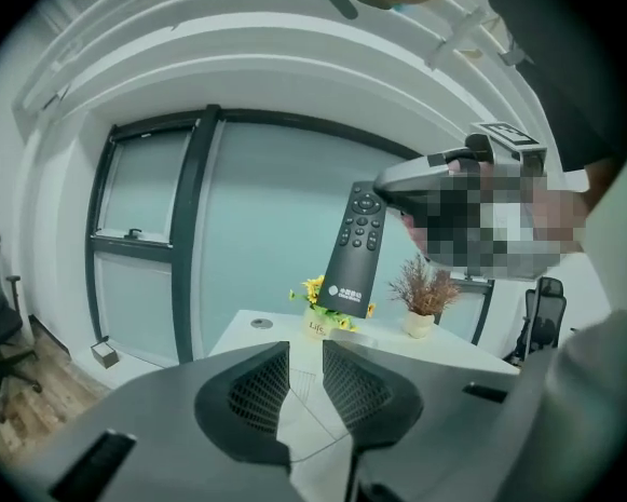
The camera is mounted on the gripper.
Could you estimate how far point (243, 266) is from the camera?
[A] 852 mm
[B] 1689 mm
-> [A] 852 mm
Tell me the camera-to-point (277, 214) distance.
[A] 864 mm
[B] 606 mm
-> [A] 864 mm
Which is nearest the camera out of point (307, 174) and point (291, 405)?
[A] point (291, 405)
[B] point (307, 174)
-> [A] point (291, 405)
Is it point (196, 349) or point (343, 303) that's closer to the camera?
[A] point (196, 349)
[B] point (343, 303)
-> [B] point (343, 303)
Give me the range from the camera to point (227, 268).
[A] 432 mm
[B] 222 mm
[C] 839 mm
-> [C] 839 mm
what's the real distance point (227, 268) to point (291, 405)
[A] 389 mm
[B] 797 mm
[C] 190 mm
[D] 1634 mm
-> [B] 797 mm
